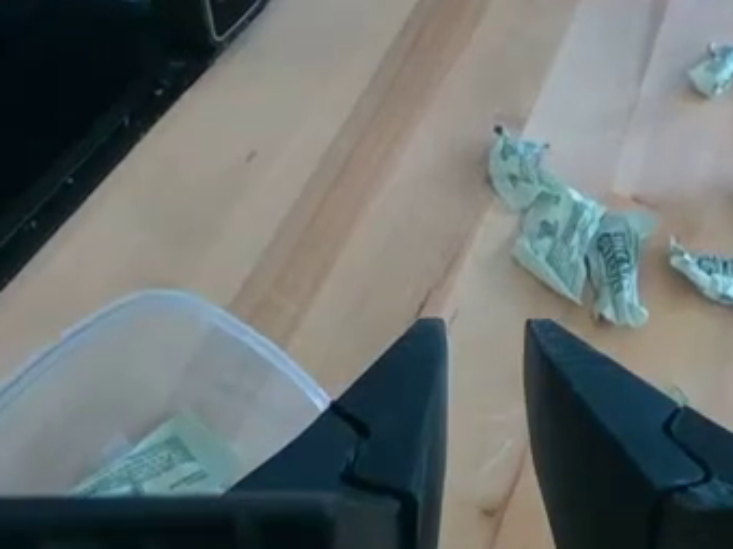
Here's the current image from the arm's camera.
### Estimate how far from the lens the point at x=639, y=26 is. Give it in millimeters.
365

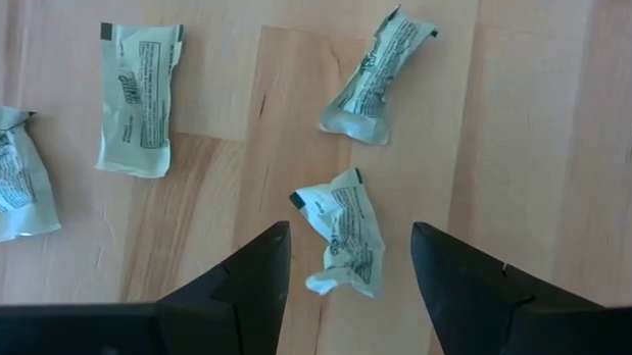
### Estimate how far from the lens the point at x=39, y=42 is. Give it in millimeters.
137

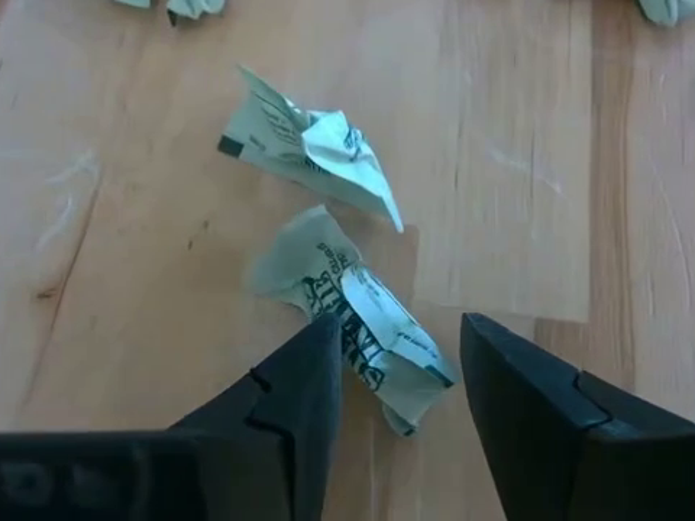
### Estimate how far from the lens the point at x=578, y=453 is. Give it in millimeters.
62

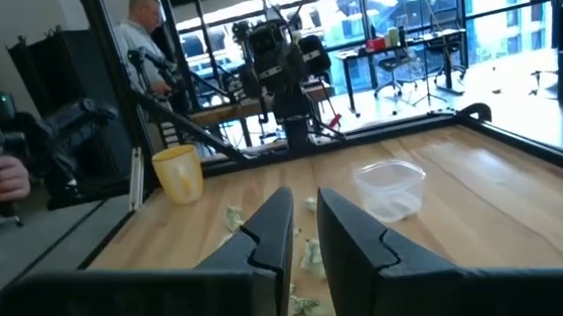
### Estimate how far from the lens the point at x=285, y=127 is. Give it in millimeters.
751

